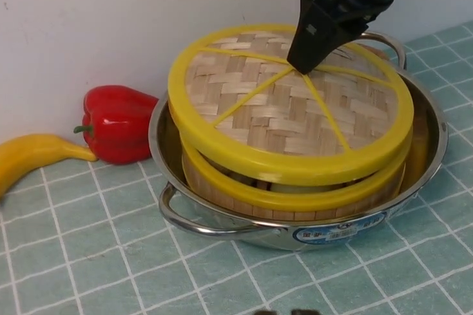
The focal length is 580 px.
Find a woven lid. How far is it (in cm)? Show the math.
Position in the image: (309, 130)
Edges: (168, 90), (411, 120)
Span in the image = √((411 - 168)² + (120 - 90)²) = 245 px
Real span ≈ 20.7 cm
Distance from the camera = focal length · real span / span in the image = 580 · 20.7 / 245 = 49.0 cm
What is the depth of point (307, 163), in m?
0.444
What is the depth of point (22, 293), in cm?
49.6
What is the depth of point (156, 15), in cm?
57.7
